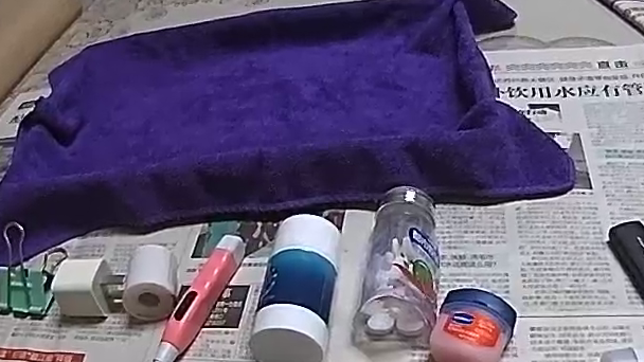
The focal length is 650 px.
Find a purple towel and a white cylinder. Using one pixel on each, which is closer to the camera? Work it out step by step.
Purple towel: pixel (287, 110), depth ≈ 45.9 cm
White cylinder: pixel (151, 277), depth ≈ 32.3 cm
Depths: 32.3 < 45.9
Closer to the camera: white cylinder
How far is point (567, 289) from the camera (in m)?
0.334
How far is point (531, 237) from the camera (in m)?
0.361
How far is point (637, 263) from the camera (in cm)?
33.1
